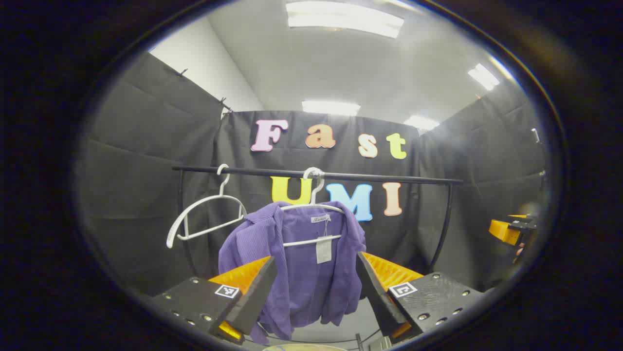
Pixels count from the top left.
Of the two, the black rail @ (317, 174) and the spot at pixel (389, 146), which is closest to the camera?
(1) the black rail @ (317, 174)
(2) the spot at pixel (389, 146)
1

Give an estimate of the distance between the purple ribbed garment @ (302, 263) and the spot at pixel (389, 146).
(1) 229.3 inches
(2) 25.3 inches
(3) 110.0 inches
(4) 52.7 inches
4

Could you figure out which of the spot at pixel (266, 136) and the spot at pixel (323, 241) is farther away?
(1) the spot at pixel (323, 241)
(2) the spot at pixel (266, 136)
2

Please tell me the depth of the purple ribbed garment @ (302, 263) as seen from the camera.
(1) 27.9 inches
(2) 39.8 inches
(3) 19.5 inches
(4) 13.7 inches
4

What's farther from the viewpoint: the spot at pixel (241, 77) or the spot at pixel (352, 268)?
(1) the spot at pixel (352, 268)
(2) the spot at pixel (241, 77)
2

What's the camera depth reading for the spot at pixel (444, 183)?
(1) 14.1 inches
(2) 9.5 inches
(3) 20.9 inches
1

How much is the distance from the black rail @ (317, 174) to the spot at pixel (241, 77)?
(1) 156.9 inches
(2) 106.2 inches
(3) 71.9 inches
2

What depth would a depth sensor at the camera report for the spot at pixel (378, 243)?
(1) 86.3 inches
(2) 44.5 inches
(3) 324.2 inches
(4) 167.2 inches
2

